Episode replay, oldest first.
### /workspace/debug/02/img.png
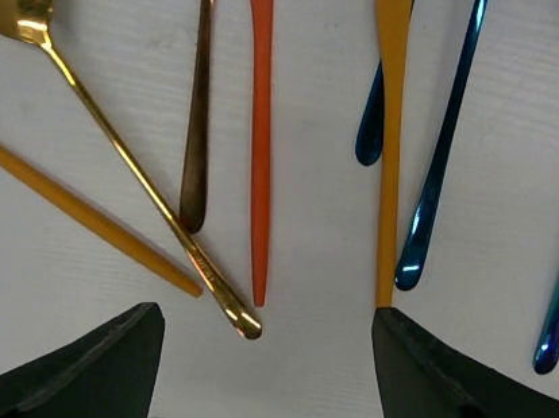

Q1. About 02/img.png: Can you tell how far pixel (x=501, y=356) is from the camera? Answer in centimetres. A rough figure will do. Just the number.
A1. 25

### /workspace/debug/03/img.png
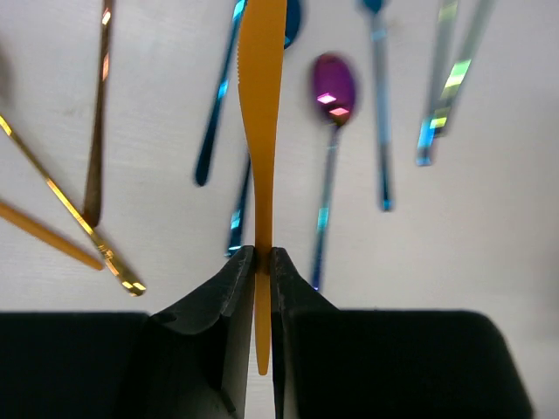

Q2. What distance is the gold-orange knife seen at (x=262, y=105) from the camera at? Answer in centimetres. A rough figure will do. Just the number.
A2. 11

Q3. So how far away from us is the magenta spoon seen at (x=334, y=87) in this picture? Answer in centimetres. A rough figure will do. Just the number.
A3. 24

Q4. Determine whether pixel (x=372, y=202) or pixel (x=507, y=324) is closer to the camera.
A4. pixel (x=372, y=202)

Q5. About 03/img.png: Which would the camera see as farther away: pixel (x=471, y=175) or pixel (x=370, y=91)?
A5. pixel (x=471, y=175)

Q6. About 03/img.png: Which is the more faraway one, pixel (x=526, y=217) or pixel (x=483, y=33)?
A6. pixel (x=526, y=217)

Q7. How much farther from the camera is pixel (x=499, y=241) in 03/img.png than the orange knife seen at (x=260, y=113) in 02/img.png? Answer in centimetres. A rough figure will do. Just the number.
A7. 13

